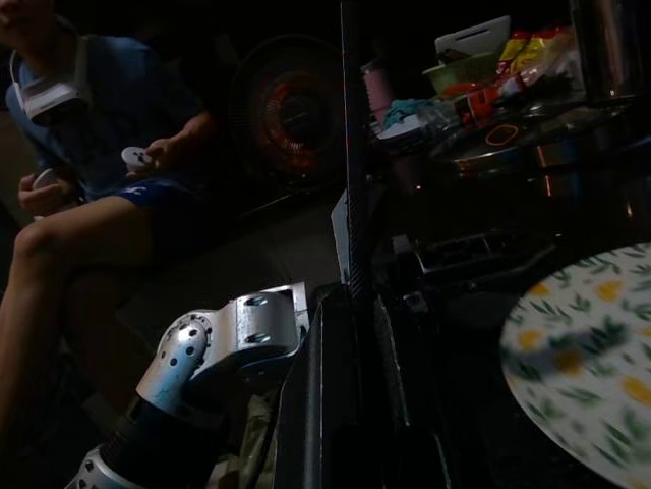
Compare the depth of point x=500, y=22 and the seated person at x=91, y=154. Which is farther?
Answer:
seated person at x=91, y=154
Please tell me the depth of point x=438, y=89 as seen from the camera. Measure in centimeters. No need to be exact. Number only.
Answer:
109
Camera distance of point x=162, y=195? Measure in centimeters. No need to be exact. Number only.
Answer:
103
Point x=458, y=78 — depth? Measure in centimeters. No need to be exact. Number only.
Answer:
103
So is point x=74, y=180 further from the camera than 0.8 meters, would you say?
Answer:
yes
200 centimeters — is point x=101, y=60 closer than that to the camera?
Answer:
yes
